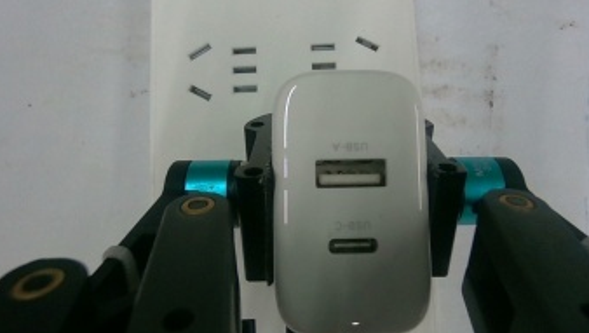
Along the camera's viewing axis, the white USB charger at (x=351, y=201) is 8.3 centimeters out.
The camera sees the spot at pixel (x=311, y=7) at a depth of 12.3 centimeters.
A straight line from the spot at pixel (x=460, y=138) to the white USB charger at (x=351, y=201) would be 8.4 centimeters long.
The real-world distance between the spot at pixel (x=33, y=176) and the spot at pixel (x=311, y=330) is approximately 12.9 centimeters.
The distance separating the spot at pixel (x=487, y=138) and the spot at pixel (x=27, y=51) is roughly 18.8 centimeters.
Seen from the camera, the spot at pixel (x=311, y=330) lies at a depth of 8.3 centimeters.
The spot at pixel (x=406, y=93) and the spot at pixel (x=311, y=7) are 5.4 centimeters apart.
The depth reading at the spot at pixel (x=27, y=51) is 15.6 centimeters.
